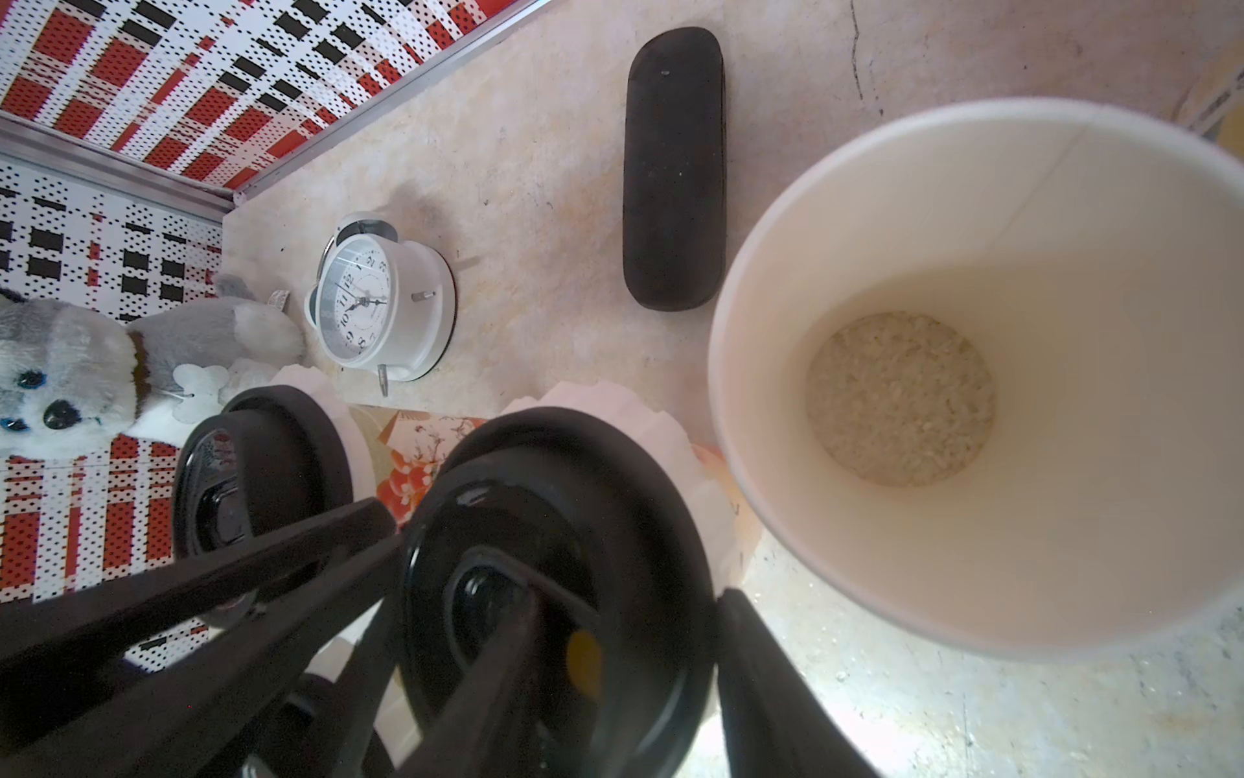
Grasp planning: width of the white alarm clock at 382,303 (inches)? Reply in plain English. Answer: Measured across, the white alarm clock at 382,303 comes to 5.0 in.
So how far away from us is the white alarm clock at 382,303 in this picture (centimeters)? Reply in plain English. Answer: The estimated depth of the white alarm clock at 382,303 from the camera is 35.4 cm.
